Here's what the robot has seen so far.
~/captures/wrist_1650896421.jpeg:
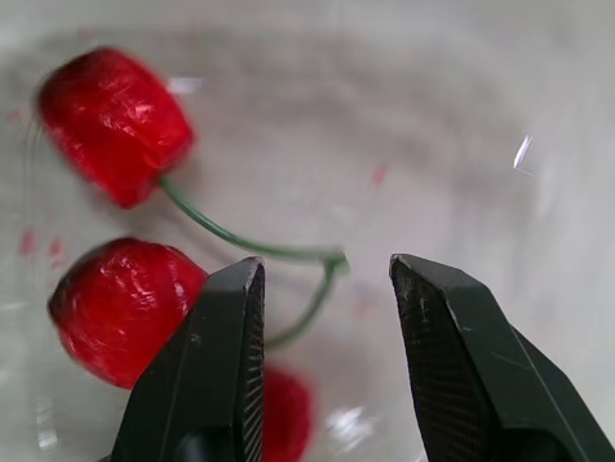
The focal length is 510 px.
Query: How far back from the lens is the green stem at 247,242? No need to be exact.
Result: 120 mm
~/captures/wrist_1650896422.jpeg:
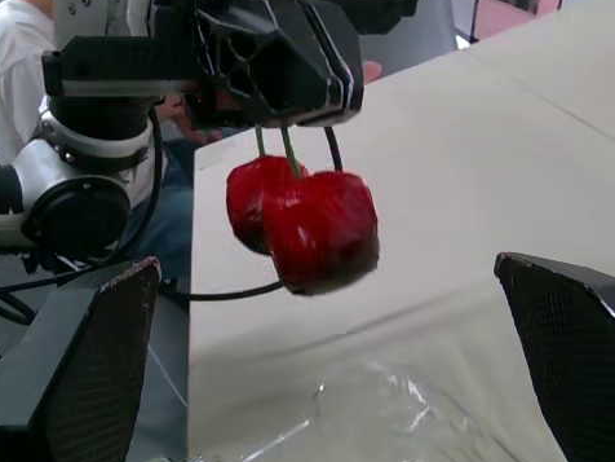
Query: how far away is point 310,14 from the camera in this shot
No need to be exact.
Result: 107 mm
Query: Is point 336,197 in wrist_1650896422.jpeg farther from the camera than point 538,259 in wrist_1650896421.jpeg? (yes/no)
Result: no
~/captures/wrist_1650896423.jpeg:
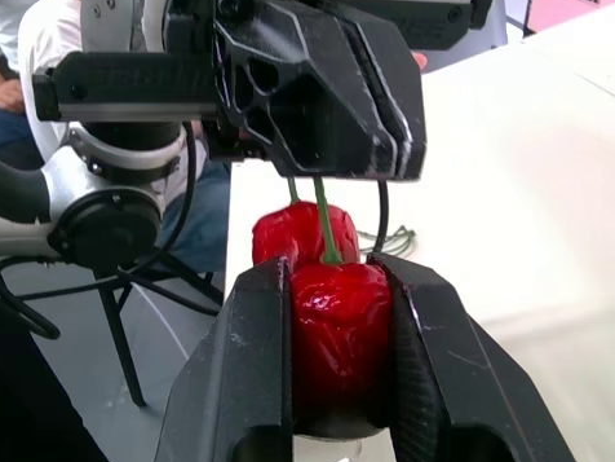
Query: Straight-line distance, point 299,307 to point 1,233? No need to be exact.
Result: 258 mm
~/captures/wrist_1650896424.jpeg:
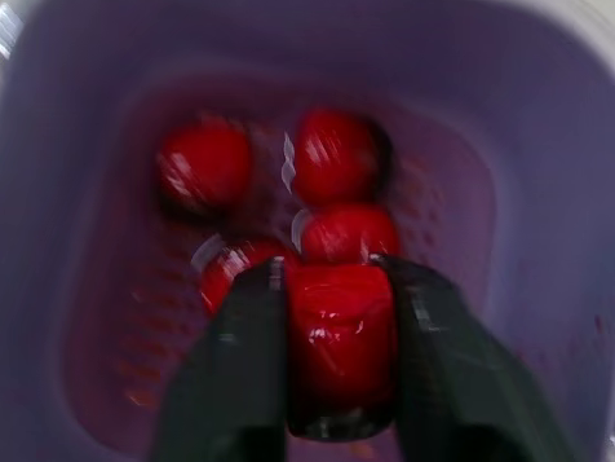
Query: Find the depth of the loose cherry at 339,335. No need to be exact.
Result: 73 mm
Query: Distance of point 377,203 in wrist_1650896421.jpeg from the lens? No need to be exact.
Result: 122 mm
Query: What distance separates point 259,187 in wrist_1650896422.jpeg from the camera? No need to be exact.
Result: 117 mm
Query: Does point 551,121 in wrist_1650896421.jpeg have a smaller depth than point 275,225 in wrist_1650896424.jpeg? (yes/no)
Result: yes
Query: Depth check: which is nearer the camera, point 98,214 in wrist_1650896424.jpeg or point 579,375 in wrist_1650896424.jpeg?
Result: point 579,375 in wrist_1650896424.jpeg
